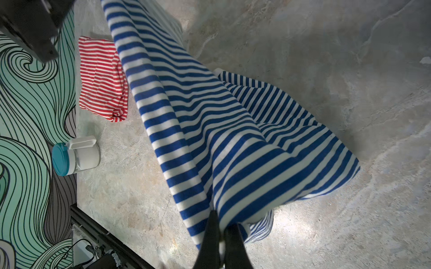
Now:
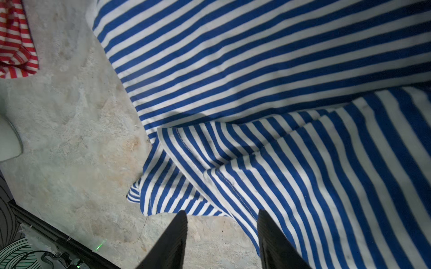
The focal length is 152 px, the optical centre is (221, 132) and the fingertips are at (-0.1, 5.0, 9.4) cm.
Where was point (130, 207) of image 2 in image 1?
[157, 200]
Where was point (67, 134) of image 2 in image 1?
[130, 152]
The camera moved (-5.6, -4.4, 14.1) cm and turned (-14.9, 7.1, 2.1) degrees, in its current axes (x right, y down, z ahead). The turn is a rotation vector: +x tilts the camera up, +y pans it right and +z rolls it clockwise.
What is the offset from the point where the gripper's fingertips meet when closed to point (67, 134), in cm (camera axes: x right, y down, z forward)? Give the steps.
In image 1: (130, 152)
Lens distortion: small
Without the rotation = (130, 152) rotated by (14.9, -7.1, -2.1) degrees = (103, 116)
Parallax in x = 103 - 67 = 36 px
Pixels from centre = 103 - 221 = -118 px
Depth = (focal length * move right - pixels from centre * move ahead) / parallax = (152 * (-5.6) - (-118) * 14.1) / 36 = (-851.2 - (-1663.8)) / 36 = 812.6 / 36 = 22.6 cm
Right of the camera = (x - centre x) * depth / focal length = (67 - 221) * 22.6 / 152 = -22.9 cm
Down from the camera = (y - centre y) * depth / focal length = (134 - 132) * 22.6 / 152 = 0.3 cm
From the fingertips = (right, down, depth) - fingertips = (-22.9, 0.3, 22.6) - (-0.1, 5.0, 9.4) = (-22.8, -4.7, 13.2) cm
Between the fingers? no
